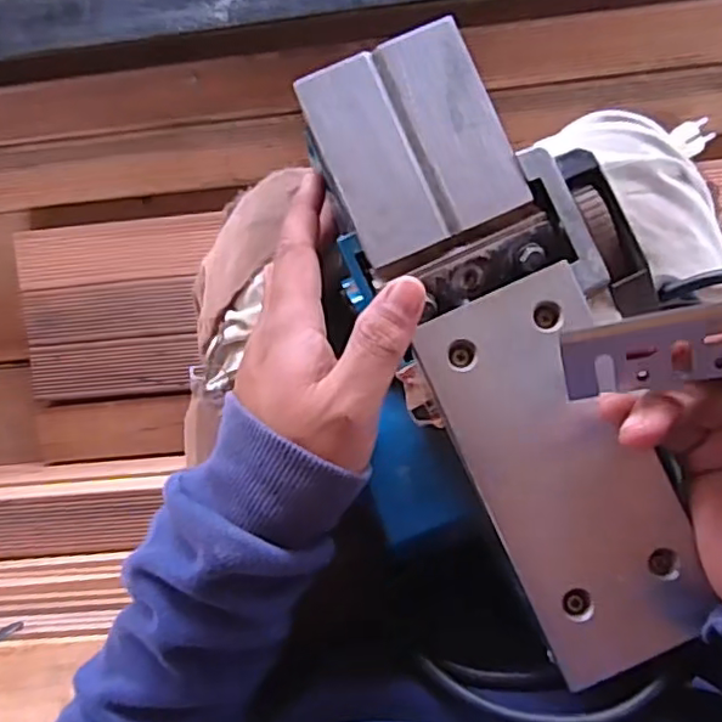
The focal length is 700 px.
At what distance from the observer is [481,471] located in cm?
29.4

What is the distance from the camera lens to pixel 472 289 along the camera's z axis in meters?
0.313

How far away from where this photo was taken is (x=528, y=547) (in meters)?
0.291

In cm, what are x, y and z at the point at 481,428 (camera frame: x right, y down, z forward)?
(5.0, 3.0, 29.6)

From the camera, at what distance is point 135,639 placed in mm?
288

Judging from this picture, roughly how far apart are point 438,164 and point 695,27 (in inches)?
27.71

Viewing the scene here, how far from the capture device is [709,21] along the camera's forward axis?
0.848m

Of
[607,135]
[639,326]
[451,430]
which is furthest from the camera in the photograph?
[607,135]

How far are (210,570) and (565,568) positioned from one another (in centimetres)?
14.7

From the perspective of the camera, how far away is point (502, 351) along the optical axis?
0.301 metres

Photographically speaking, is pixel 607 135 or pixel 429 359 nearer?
pixel 429 359

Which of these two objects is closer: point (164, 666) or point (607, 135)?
point (164, 666)

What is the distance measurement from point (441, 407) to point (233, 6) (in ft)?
2.205

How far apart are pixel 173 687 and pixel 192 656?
1.7 centimetres

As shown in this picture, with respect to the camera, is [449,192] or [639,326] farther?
[449,192]

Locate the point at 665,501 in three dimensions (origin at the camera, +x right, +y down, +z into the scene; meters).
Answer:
(0.127, 0.060, 0.295)

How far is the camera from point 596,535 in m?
0.294

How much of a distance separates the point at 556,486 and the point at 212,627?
15.6 centimetres

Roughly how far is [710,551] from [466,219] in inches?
6.65

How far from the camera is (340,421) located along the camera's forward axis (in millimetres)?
271

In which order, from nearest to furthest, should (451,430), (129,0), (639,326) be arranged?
(639,326) < (451,430) < (129,0)

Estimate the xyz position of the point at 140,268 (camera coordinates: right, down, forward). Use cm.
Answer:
(-28.5, -11.5, 89.1)

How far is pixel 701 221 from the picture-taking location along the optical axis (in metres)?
0.380
